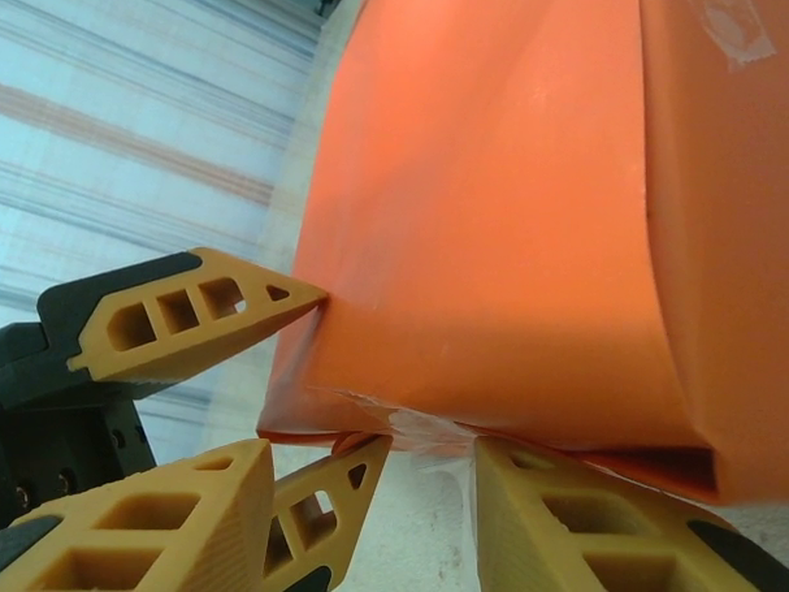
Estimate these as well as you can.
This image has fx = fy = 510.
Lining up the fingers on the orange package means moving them 0.9 in to the right and 1.8 in up.
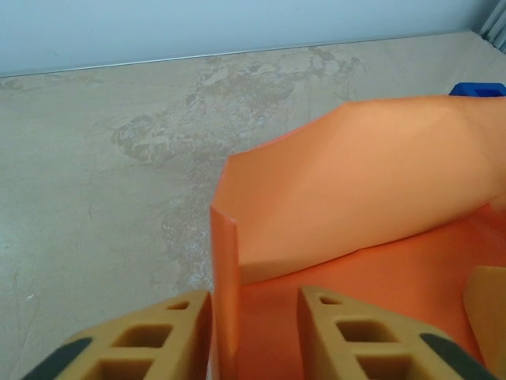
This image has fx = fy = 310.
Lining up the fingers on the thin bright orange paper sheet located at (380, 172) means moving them 1.8 in to the right and 1.1 in up.
